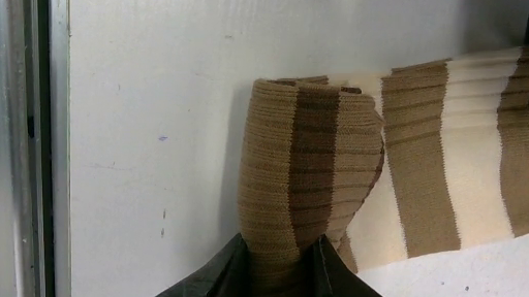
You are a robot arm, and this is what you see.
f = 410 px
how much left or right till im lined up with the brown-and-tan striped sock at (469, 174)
right by 0.074 m
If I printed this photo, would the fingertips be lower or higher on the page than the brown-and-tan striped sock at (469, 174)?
lower
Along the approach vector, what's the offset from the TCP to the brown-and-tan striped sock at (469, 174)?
0.028 m
